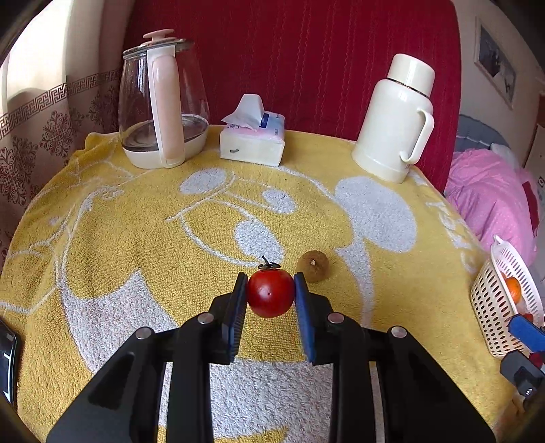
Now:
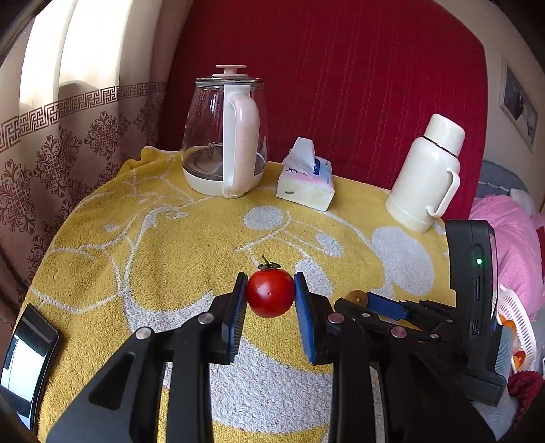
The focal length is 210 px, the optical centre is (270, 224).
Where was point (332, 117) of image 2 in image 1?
[292, 77]
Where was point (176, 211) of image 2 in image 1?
[113, 191]
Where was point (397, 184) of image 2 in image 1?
[363, 132]
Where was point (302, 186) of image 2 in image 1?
[247, 142]
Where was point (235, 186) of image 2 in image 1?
[166, 151]
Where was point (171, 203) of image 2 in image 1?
[110, 183]
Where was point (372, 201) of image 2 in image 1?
[335, 151]
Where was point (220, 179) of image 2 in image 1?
[156, 148]
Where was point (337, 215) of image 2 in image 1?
[292, 168]
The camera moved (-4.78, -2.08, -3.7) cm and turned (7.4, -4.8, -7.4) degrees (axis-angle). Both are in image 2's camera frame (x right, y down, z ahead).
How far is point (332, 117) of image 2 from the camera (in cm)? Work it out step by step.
Same point in image 1: (292, 77)
Lens distortion: too large to triangulate
Estimated depth ≈ 74.7 cm
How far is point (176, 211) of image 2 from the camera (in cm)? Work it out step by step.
Same point in image 1: (113, 191)
Lens distortion: too large to triangulate
Estimated depth ≈ 27.0 cm
